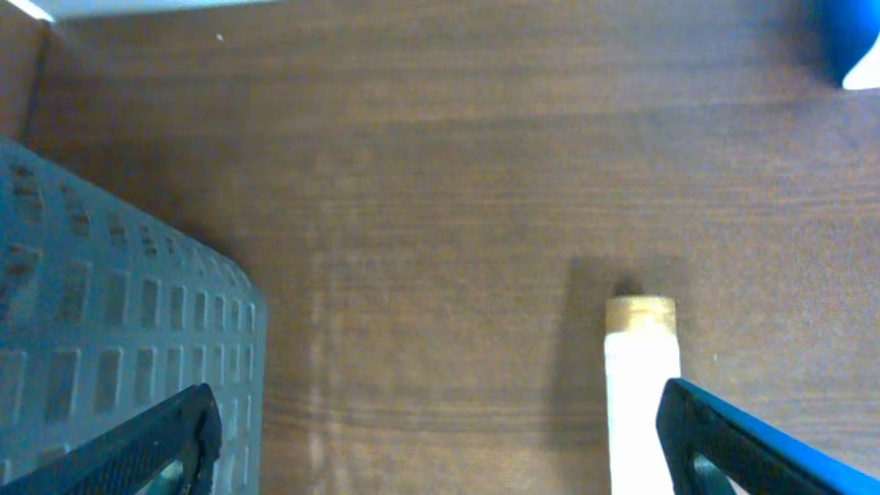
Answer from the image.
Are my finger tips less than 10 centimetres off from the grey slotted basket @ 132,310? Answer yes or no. No.
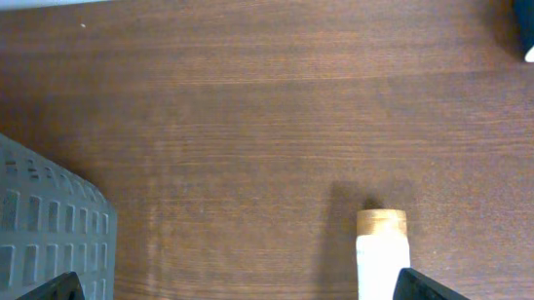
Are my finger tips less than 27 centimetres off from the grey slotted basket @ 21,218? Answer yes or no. Yes.
